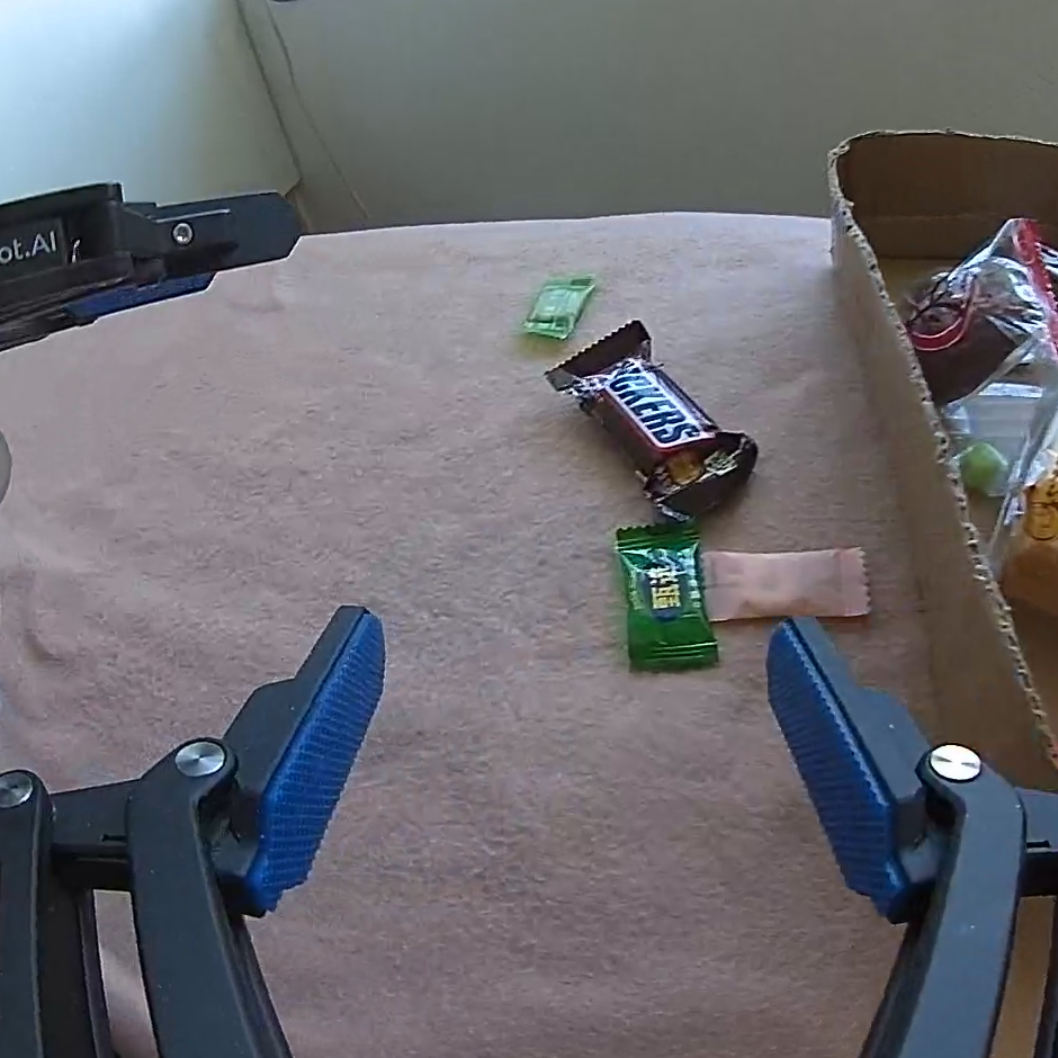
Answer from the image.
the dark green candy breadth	23 millimeters
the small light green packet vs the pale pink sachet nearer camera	the pale pink sachet
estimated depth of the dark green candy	193 millimeters
